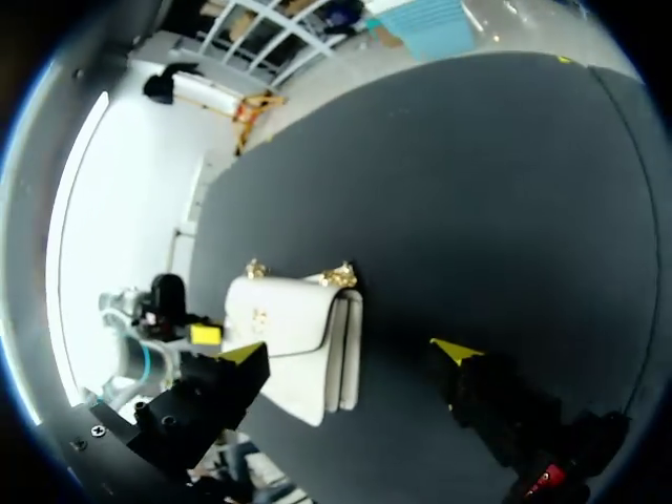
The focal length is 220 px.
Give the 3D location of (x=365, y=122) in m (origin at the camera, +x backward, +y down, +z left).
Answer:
(-0.252, -0.182, -0.028)

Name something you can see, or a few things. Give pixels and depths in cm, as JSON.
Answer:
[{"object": "bag", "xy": [282, 326], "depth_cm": 20.1}]

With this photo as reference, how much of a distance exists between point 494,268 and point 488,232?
0.094 ft

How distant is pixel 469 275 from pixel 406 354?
0.087m

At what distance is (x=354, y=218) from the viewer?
0.794ft

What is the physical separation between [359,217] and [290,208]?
139mm

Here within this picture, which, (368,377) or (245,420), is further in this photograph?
(245,420)

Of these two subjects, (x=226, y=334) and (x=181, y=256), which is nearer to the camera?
(x=226, y=334)

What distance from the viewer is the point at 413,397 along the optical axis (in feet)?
0.546

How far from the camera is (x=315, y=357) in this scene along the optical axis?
171 mm

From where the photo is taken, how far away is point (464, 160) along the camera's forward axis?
0.548 ft

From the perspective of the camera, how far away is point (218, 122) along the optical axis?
210.2cm

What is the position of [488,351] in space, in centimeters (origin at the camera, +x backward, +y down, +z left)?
(-13.5, 7.0, -11.1)

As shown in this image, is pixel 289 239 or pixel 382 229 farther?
pixel 289 239

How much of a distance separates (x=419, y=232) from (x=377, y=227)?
0.151ft

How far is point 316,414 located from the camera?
0.527 ft

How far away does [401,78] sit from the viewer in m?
0.222

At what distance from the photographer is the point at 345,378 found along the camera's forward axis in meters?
0.192
